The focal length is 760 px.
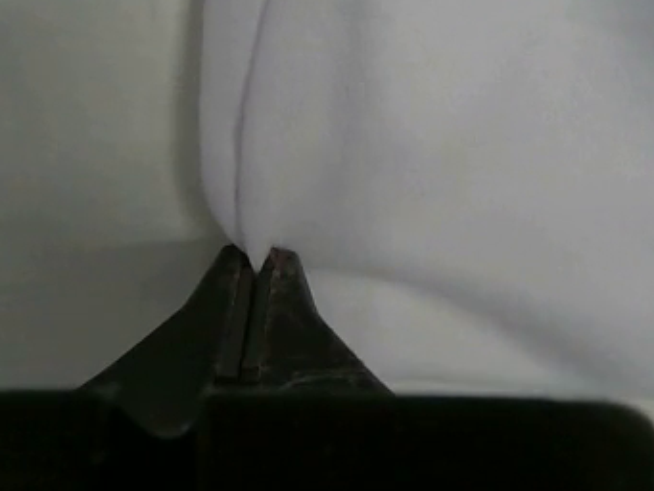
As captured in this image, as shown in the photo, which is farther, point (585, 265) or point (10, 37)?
point (585, 265)

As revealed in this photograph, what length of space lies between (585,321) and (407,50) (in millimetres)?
80

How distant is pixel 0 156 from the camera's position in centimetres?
12.8

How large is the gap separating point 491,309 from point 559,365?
0.03 meters

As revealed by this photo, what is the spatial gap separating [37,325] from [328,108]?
69 mm

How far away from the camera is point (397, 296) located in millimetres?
164

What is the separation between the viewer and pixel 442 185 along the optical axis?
155 mm

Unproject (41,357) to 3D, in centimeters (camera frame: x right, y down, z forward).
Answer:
(-5.5, 2.2, 14.5)

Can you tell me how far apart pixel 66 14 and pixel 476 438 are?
0.371 ft

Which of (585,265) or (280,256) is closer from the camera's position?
(280,256)

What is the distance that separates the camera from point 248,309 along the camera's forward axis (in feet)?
0.36

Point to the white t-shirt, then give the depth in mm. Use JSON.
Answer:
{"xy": [553, 60], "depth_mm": 153}

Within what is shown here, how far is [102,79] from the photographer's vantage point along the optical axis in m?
0.13

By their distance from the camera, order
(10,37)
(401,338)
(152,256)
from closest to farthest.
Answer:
(10,37)
(152,256)
(401,338)

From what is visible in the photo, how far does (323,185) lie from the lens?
14.7cm

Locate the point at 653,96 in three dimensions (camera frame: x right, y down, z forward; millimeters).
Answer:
(71, -32, 164)

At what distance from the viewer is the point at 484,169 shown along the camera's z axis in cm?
15.7

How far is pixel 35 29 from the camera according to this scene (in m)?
0.12
